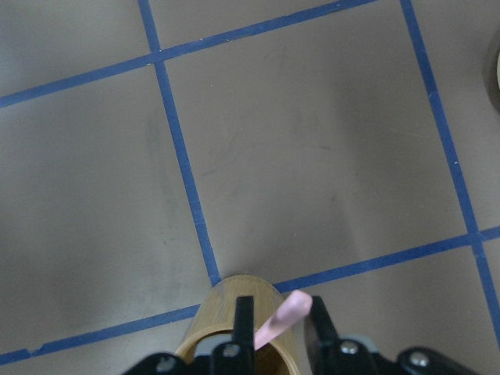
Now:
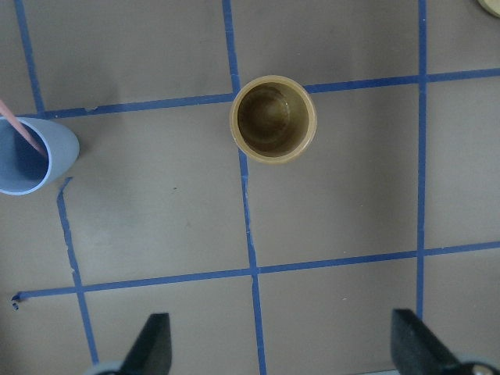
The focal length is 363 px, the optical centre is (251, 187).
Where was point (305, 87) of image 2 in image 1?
[313, 276]
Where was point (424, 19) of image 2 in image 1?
[456, 162]
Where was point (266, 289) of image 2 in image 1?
out of view
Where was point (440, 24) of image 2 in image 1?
[479, 164]
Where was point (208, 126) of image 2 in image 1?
hidden
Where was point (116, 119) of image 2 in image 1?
[67, 358]
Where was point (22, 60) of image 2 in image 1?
out of view
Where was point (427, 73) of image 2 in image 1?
[480, 229]
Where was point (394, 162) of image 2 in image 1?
[465, 360]
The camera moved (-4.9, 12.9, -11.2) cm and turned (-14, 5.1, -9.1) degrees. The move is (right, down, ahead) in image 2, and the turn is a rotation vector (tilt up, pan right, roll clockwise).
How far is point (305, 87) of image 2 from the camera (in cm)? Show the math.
In image 1: (313, 276)
Lens distortion: small
With the camera's turn undone = (313, 276) rotated by (14, -5.1, 9.1) degrees = (271, 191)
Parallax in y = 191 - 87 = 104 px
Pixels from centre = 191 - 187 = 4 px
Depth = (focal length * move down - pixels from centre * move ahead) / parallax = (363 * 12.9 - 4 * (-11.2)) / 104 = (4682.7 - (-44.8)) / 104 = 4727.5 / 104 = 45.5 cm
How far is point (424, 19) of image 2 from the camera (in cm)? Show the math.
In image 1: (456, 162)
Lens distortion: small
With the camera's turn undone = (456, 162) rotated by (14, -5.1, 9.1) degrees = (430, 104)
Parallax in y = 104 - 19 = 85 px
Pixels from centre = 104 - 187 = -83 px
Depth = (focal length * move down - pixels from centre * move ahead) / parallax = (363 * 12.9 - (-83) * (-11.2)) / 85 = (4682.7 - 929.6) / 85 = 3753.1 / 85 = 44.2 cm
